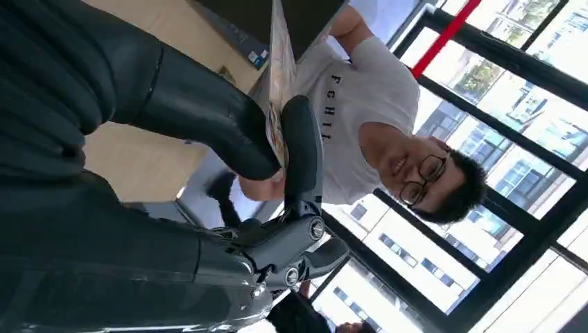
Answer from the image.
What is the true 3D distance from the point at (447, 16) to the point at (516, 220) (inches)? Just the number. 86.7
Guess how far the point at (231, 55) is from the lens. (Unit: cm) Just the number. 59.5
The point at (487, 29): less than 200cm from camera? No
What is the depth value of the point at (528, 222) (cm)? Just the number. 282.8
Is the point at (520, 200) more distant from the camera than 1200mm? Yes
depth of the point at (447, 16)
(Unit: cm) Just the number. 316.7
